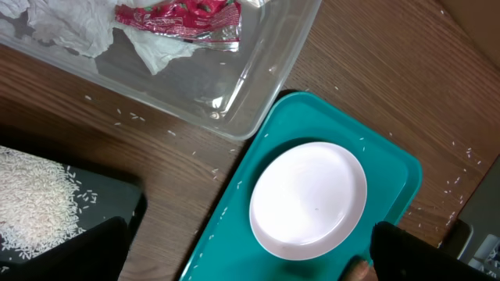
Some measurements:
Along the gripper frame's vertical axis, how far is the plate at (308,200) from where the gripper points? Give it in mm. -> down: 178
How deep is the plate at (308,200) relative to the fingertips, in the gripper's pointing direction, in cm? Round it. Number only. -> 24
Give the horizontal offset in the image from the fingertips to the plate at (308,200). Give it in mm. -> right: 87
